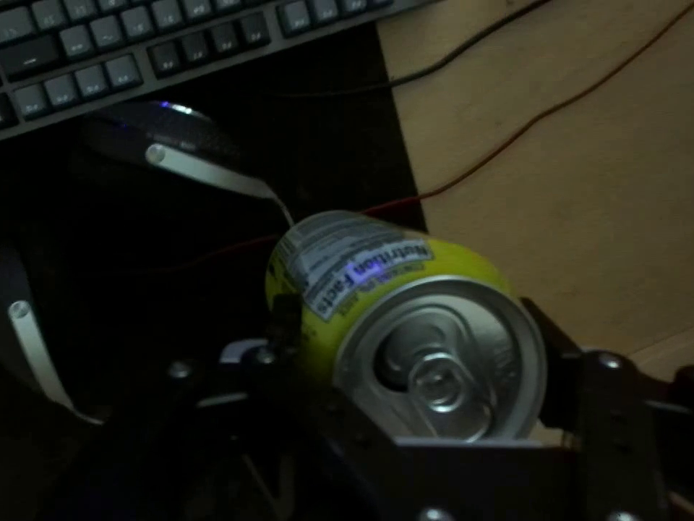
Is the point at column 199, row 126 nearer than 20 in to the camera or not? Yes.
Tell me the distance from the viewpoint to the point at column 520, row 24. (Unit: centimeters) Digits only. 40.9
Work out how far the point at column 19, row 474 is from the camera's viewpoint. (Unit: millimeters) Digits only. 398
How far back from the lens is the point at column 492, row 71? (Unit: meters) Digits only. 0.413
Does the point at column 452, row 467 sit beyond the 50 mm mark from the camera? Yes.
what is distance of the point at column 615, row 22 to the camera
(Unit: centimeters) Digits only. 42.4
